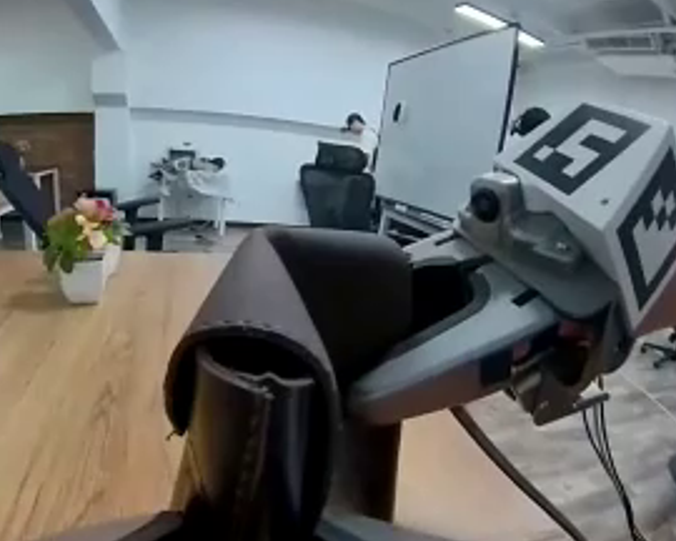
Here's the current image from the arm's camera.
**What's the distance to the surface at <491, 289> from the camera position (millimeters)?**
Roughly 187 mm.

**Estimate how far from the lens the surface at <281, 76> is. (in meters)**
Approximately 4.436 m.

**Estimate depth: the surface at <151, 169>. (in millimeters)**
4162 mm, roughly.

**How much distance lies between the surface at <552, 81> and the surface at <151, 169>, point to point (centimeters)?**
My estimate is 565.2 cm.

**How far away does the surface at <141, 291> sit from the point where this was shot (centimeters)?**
Roughly 58.0 cm.

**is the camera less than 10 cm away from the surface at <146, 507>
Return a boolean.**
false

